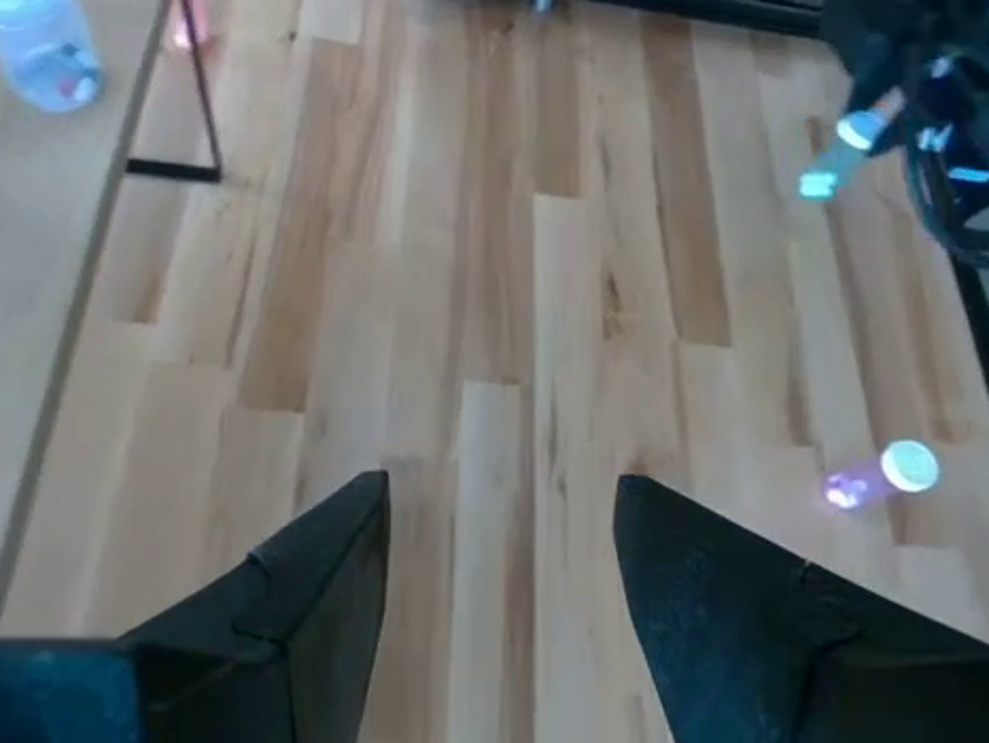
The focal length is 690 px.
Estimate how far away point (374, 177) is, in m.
0.449
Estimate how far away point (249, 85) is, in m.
0.463
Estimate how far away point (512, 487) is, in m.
0.384
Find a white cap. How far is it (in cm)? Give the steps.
Location: (911, 470)
Edges: (881, 465), (939, 465)
Apparent span = 939 − 881 = 58 px
Actual span ≈ 3.0 cm
Distance = focal length × actual span / apparent span = 690 × 3.0 / 58 = 35.7 cm
